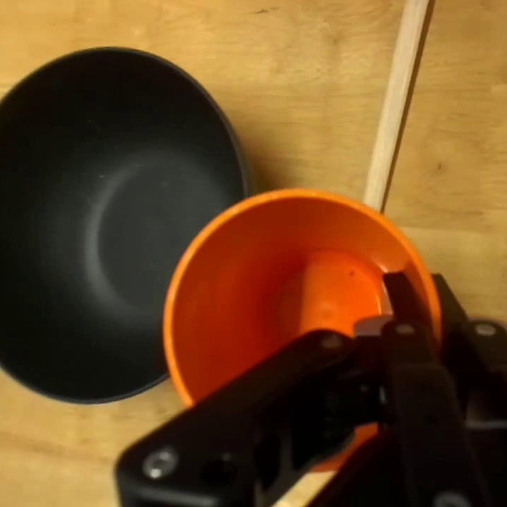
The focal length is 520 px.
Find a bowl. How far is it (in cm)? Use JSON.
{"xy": [48, 211], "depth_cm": 30.2}
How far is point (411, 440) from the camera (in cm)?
8.1
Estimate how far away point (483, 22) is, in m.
0.27
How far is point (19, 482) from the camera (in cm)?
32.4
